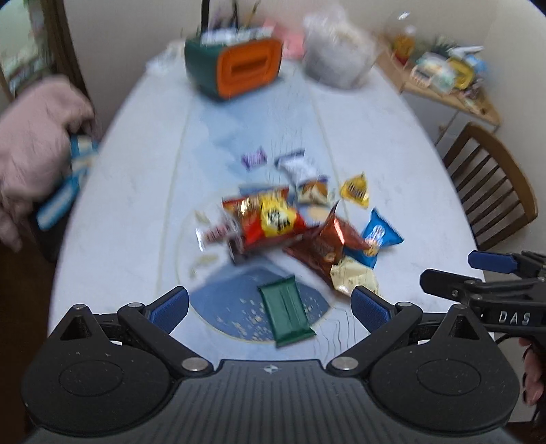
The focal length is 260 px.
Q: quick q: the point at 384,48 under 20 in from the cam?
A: No.
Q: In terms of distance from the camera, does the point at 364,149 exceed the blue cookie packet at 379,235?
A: Yes.
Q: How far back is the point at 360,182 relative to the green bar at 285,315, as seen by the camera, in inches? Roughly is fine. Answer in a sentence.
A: The depth offset of the point at 360,182 relative to the green bar at 285,315 is 3 in.
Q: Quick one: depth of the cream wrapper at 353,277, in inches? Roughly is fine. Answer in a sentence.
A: From the viewpoint of this photo, the cream wrapper at 353,277 is 12 in away.
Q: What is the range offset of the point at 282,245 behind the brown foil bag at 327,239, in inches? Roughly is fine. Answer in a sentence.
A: Along the optical axis, the point at 282,245 is offset behind the brown foil bag at 327,239 by 2 in.
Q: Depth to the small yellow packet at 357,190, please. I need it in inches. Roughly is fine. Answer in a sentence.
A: Measured from the camera, the small yellow packet at 357,190 is 16 in away.
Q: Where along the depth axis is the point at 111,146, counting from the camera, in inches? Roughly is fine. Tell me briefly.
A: The point at 111,146 sits 17 in from the camera.
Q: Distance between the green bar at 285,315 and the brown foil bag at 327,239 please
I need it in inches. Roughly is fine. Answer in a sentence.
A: Measured point to point, the green bar at 285,315 and the brown foil bag at 327,239 are 5 in apart.
